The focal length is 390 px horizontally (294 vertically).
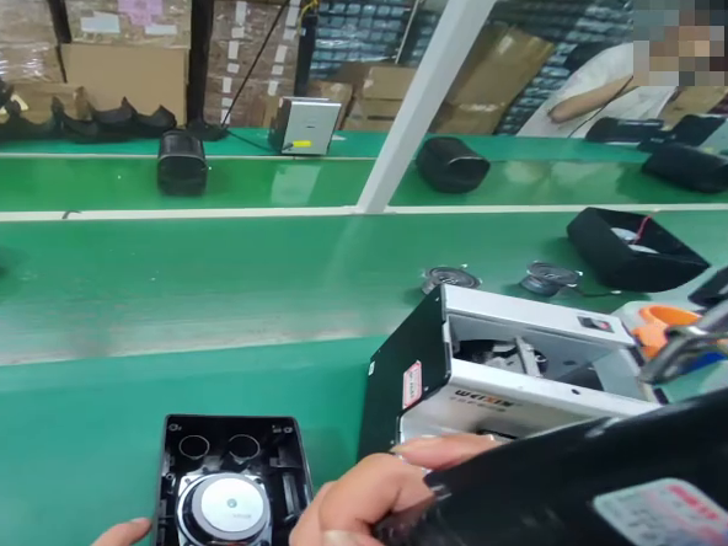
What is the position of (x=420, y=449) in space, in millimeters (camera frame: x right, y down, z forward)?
(19, 72, 123)

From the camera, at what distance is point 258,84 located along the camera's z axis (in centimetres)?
311.8

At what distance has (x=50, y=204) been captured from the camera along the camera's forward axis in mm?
898

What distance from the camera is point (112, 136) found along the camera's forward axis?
94.9 centimetres

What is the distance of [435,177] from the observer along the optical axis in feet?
3.425

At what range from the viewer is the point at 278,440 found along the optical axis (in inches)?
10.49

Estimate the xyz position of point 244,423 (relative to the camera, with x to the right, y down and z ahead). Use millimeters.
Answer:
(-82, 150, 268)

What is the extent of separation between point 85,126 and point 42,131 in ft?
0.365

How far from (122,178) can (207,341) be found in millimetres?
896

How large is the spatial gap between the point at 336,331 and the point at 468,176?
698 mm

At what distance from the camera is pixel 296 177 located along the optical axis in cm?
118.2

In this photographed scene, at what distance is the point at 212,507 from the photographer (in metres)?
0.193

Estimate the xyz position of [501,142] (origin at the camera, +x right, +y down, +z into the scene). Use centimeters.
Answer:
(45.0, -61.2, 190.6)

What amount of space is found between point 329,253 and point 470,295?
1.191 ft

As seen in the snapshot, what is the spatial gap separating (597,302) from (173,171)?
722mm

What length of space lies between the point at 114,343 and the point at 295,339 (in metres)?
0.200

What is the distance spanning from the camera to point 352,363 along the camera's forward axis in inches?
16.71

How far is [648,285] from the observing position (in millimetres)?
811
